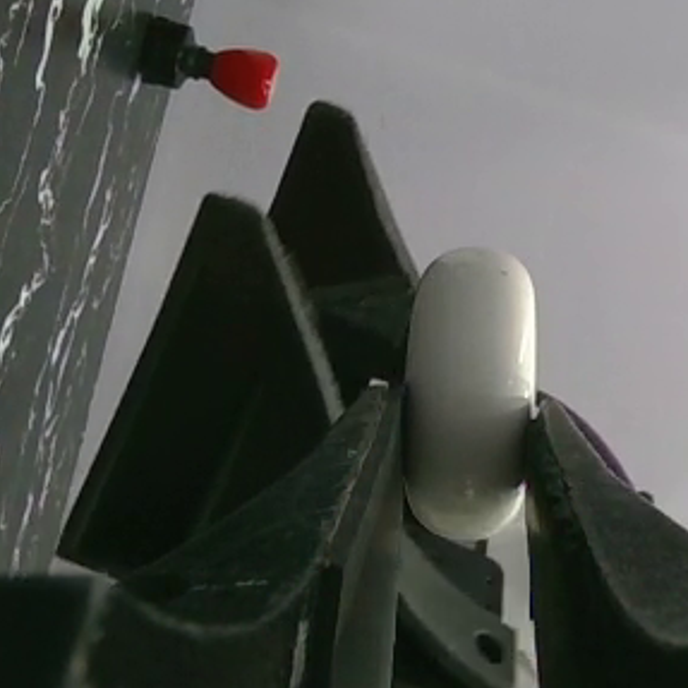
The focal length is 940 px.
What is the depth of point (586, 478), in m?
0.109
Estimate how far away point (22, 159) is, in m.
0.389
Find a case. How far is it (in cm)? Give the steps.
Position in the image: (468, 379)
Endpoints: (464, 542), (476, 248)
Size in pixels = √((476 - 464)² + (542 - 248)²) = 294 px
Real size ≈ 4.5 cm
Depth = focal length · real size / size in pixels = 940 · 4.5 / 294 = 14.4 cm
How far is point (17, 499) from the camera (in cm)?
53.6
